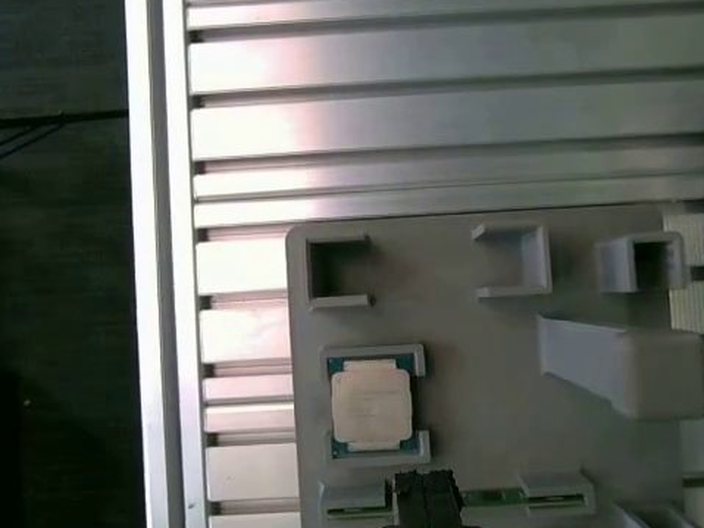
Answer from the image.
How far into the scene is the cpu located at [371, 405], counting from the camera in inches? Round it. 12
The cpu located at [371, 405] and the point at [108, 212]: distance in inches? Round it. 42
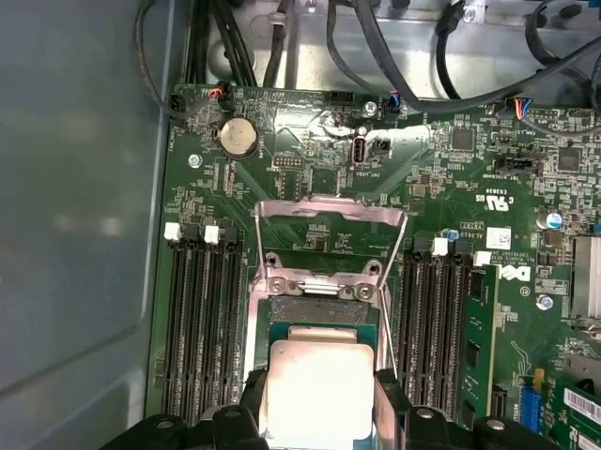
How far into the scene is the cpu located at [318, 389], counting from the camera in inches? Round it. 6
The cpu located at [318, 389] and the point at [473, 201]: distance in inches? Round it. 5
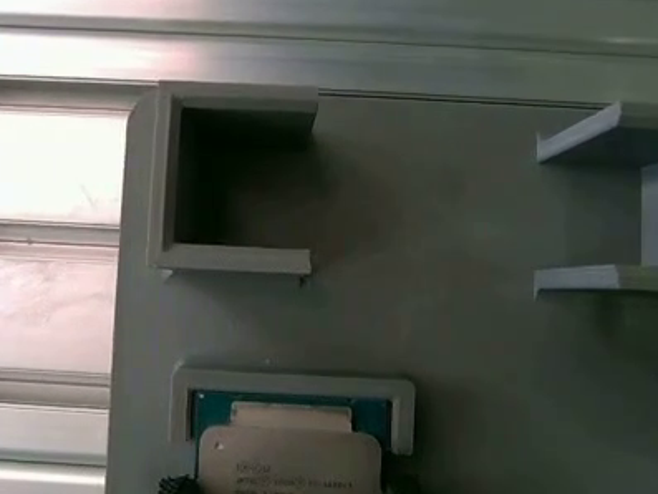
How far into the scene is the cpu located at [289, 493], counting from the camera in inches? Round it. 6
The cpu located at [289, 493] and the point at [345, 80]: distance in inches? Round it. 4
